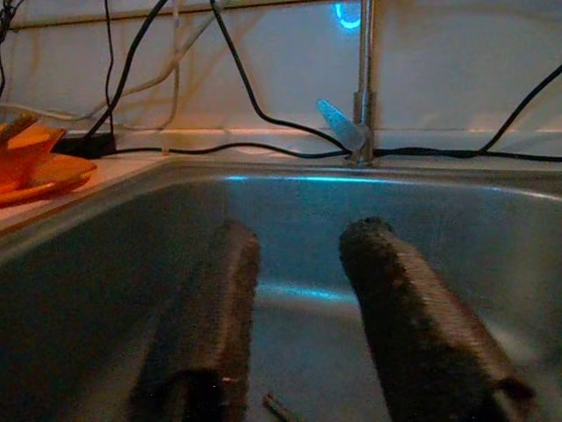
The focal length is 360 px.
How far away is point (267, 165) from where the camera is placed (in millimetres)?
454

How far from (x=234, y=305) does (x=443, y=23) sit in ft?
1.51

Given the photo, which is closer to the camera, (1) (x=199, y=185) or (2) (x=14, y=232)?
(2) (x=14, y=232)

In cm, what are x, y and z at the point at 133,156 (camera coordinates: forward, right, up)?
(54.1, -22.7, 7.9)

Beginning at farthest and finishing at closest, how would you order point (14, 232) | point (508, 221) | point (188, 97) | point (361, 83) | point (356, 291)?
point (188, 97) > point (361, 83) > point (508, 221) > point (14, 232) > point (356, 291)

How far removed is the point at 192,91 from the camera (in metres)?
0.52

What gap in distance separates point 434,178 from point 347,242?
0.33 meters

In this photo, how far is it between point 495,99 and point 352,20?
0.20 meters

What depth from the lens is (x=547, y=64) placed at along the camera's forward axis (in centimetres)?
39.4

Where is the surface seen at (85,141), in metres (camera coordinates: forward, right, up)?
(0.544, -0.303, 0.103)

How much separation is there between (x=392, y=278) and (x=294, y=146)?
1.424 feet

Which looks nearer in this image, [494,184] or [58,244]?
[58,244]

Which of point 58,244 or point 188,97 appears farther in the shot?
point 188,97

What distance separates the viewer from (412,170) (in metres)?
0.40

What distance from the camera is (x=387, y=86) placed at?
1.472 ft

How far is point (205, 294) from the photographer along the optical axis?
0.217 feet

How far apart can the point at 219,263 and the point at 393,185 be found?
34.9 centimetres

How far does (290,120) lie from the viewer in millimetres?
492

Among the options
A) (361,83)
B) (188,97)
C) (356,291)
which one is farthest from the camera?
(188,97)

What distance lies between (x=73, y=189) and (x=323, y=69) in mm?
338

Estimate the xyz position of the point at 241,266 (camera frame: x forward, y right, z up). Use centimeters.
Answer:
(7.7, -0.8, -1.3)

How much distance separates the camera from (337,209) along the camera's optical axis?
413mm

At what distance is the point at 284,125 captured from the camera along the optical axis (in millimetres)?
473
